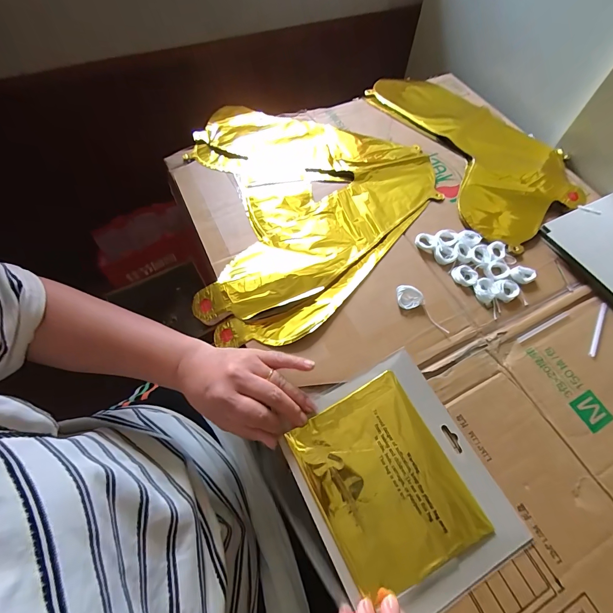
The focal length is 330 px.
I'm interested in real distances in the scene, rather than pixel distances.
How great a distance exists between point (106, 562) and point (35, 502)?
0.065 metres

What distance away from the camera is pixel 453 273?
1.387ft

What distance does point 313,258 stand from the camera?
42.4 cm

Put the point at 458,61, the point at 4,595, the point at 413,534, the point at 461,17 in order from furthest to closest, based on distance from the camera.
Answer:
the point at 458,61 > the point at 461,17 > the point at 413,534 > the point at 4,595

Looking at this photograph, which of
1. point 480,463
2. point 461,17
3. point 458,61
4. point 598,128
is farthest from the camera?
point 458,61

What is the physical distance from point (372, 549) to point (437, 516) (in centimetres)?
6.4

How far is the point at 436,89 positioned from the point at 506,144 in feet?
0.613

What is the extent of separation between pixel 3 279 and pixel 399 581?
16.98 inches

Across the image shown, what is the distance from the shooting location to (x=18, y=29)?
569 millimetres

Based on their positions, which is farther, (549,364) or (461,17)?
(461,17)

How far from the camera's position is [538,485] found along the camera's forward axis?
31.6 centimetres

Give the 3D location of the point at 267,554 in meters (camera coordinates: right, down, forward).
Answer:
(-0.049, 0.318, 0.436)

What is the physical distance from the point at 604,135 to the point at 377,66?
2.439ft

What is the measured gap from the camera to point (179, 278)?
992mm

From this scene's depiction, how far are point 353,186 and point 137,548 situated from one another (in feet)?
1.563

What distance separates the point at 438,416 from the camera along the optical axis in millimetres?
342

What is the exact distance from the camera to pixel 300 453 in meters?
0.332

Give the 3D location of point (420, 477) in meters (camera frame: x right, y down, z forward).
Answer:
(0.106, 0.158, 0.312)

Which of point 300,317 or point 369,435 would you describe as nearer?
point 369,435

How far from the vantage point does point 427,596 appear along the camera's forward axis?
279mm

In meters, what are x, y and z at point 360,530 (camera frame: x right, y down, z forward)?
(0.048, 0.200, 0.302)

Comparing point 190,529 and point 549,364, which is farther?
point 549,364

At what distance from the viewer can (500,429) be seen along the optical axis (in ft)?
1.112
